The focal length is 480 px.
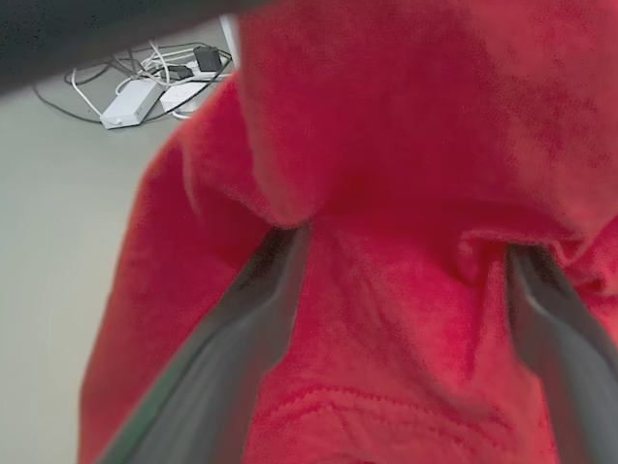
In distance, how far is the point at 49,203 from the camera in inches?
41.25

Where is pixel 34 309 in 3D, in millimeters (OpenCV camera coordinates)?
(-428, 120, 847)

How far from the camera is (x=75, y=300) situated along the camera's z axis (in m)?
0.838

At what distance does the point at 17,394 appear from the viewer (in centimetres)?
73.5

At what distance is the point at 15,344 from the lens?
31.66 inches

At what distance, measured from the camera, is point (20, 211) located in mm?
1049

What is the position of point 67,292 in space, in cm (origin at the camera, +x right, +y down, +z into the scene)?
(-38.3, 9.6, 85.5)

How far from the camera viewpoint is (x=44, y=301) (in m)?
0.854

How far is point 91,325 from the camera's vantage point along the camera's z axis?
0.794 m

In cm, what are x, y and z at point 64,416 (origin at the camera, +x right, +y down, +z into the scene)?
(-31.2, 23.8, 69.3)

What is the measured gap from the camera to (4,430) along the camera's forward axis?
700 mm

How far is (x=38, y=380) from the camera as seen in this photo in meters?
0.744
